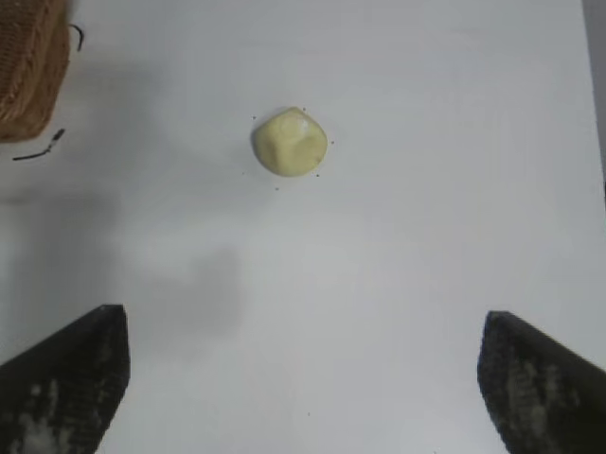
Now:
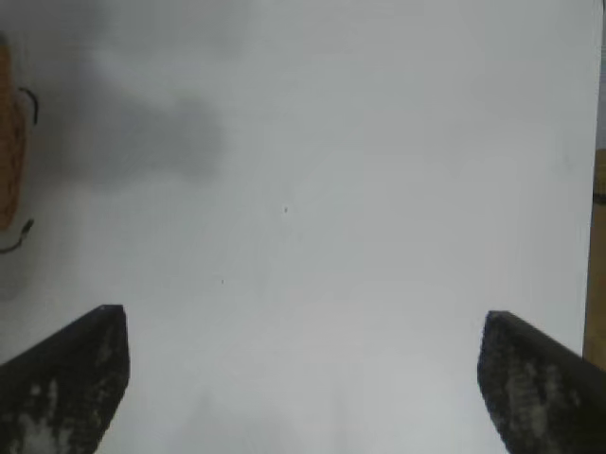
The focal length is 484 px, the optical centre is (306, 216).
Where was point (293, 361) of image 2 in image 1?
[311, 260]
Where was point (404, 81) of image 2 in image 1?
[411, 19]
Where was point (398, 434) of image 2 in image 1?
[425, 335]
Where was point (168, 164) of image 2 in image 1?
[192, 84]
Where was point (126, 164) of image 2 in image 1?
[154, 84]
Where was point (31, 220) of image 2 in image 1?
[63, 130]
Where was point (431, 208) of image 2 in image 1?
[444, 122]
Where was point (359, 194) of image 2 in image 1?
[373, 110]
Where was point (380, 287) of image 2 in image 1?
[398, 191]
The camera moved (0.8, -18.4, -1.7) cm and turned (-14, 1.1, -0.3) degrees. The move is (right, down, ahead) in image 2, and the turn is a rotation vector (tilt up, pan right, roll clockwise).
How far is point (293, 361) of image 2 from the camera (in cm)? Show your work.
Same point in image 1: (311, 260)
Lens distortion: small
Corrected for the turn = (311, 260) rotated by (14, -1.1, 0.3) degrees = (302, 141)
Parallax in y = 141 - 361 = -220 px
Pixels from centre = 141 - 216 = -75 px
Depth = (focal length · move down - pixels from centre · move ahead) / parallax = (484 · (-18.4) - (-75) · (-1.7)) / (-220) = (-8905.6 - 127.5) / (-220) = -9033.1 / (-220) = 41.1 cm
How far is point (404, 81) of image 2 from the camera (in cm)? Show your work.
Same point in image 1: (411, 19)
Lens distortion: small
Corrected for the turn = (411, 19) rotated by (14, -1.1, 0.3) degrees = (417, -136)
Parallax in y = -136 - 81 = -217 px
Pixels from centre = -136 - 216 = -352 px
Depth = (focal length · move down - pixels from centre · move ahead) / parallax = (484 · (-18.4) - (-352) · (-1.7)) / (-217) = (-8905.6 - 598.4) / (-217) = -9504 / (-217) = 43.8 cm
